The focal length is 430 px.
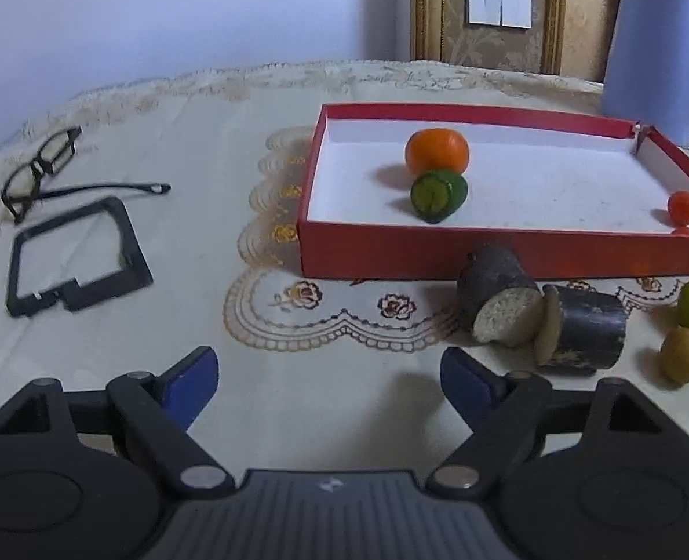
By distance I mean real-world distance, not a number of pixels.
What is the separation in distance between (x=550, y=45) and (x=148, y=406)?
1096 mm

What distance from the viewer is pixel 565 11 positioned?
78.7cm

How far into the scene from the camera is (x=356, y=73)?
556 millimetres

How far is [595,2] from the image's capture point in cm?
81.8

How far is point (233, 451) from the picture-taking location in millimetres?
143

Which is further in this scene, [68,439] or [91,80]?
[91,80]

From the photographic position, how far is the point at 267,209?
10.74 inches

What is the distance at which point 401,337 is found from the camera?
0.19 meters

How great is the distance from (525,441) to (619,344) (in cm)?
10.7

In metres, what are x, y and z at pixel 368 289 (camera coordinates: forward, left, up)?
(0.212, -0.012, -0.005)

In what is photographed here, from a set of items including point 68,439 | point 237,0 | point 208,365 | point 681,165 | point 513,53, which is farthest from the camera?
point 513,53

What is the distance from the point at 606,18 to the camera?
33.45 inches

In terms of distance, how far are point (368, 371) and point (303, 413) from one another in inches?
1.26

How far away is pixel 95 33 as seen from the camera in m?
0.70

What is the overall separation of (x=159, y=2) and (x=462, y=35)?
656 millimetres

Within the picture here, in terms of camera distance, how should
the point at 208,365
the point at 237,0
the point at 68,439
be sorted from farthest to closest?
the point at 237,0 → the point at 208,365 → the point at 68,439

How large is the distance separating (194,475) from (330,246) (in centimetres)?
15.0

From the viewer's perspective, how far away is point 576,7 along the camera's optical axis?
0.82 m

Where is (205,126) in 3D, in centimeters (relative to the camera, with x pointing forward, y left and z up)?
(40.1, 14.0, 15.3)

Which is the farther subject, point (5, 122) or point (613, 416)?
point (5, 122)

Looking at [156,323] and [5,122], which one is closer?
[156,323]

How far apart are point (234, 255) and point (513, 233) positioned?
5.75 inches

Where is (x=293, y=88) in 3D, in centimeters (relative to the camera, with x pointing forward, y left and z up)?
(48.9, 6.2, 23.2)
